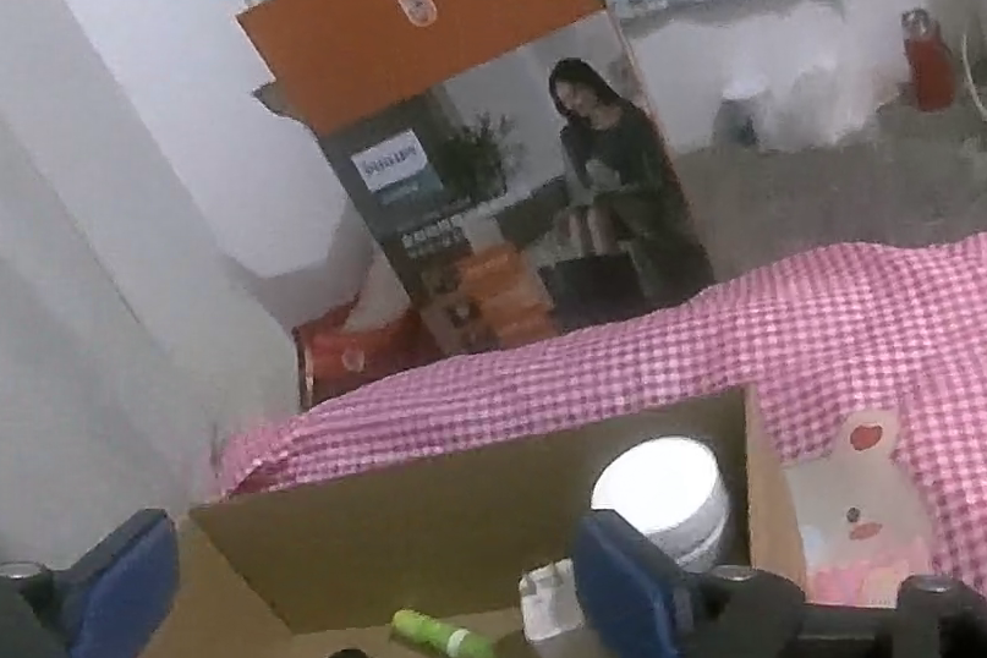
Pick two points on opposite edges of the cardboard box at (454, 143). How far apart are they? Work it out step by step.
True size ≈ 42.8 cm
Endpoints: (347, 193), (633, 62)
Size in pixels = √((633 − 347)² + (193 − 62)²) = 315 px
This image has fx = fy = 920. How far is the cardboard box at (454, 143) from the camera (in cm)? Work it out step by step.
Depth = focal length × true size ÷ size in pixels = 920 × 42.8 ÷ 315 = 125.0 cm
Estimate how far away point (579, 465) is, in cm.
39.4
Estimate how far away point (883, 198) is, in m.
1.34
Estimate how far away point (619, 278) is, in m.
1.29
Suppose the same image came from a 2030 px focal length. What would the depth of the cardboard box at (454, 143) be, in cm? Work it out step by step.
Depth = focal length × true size ÷ size in pixels = 2030 × 42.8 ÷ 315 = 275.8 cm
